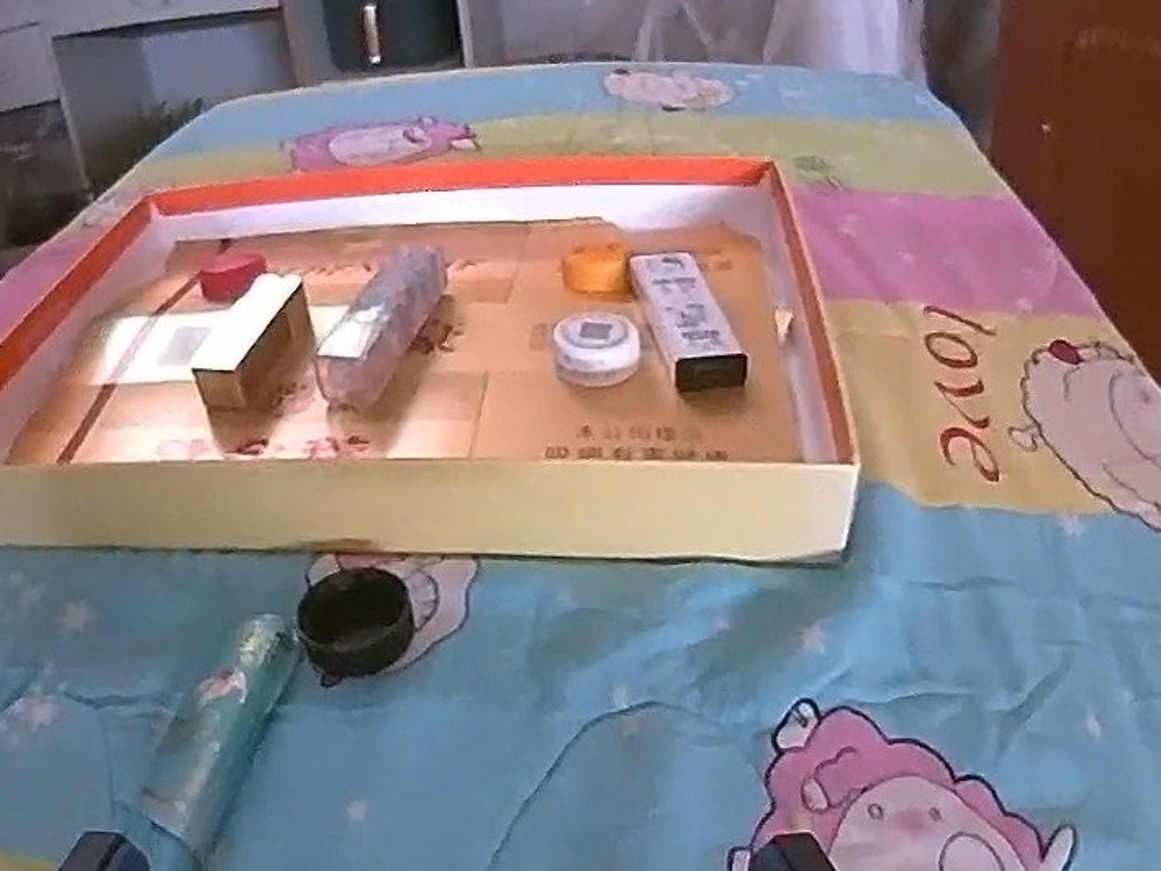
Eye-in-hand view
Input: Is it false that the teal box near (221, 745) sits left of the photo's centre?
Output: no
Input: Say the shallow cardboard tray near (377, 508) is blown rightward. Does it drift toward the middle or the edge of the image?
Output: the middle
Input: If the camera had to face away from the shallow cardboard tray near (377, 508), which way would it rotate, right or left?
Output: right
